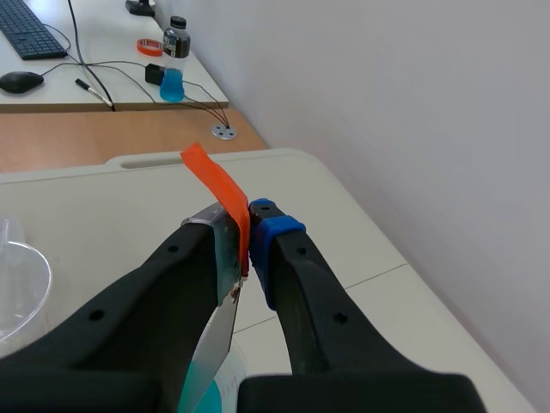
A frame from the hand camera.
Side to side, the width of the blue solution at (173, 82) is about 6 centimetres.
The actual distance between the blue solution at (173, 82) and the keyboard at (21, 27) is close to 48 centimetres.
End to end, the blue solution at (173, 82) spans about 9 centimetres.
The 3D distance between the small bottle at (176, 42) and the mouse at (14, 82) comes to 39 centimetres.
